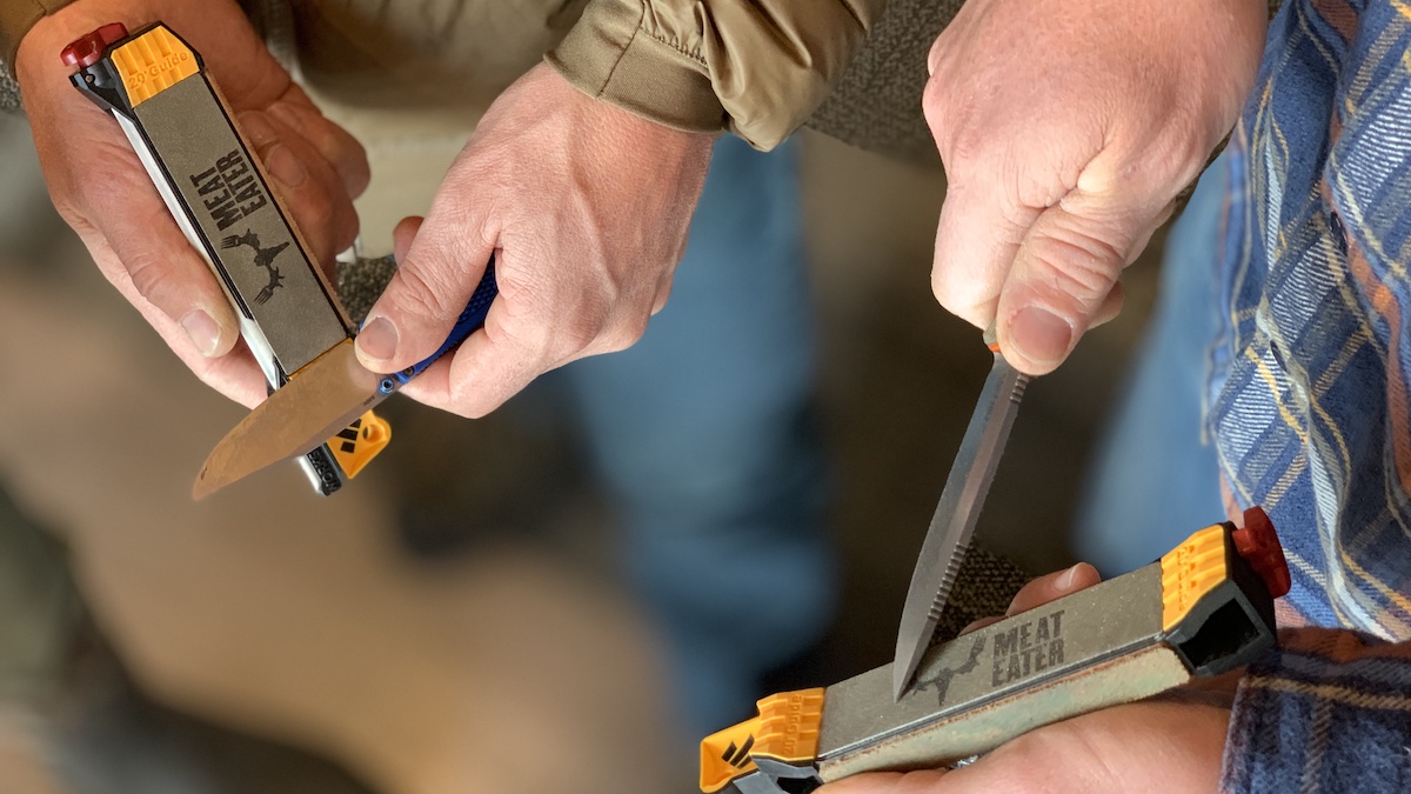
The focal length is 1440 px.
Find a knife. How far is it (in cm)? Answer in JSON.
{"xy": [957, 515], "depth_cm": 43.4}
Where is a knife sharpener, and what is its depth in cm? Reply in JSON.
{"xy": [227, 213], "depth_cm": 47.4}
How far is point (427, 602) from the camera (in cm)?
66.3
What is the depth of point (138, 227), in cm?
48.6
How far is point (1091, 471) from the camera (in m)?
0.693
